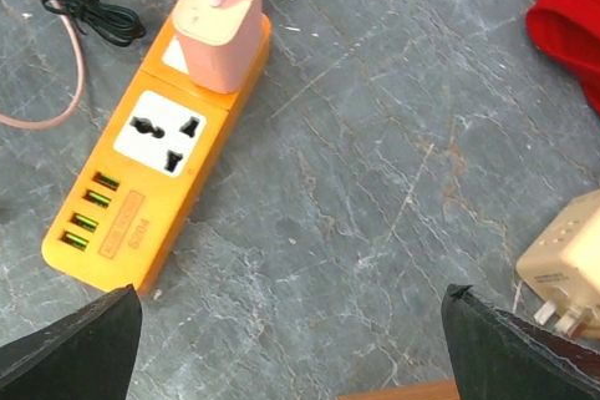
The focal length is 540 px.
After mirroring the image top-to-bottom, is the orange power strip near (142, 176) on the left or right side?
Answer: Left
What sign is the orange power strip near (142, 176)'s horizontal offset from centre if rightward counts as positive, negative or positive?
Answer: Negative
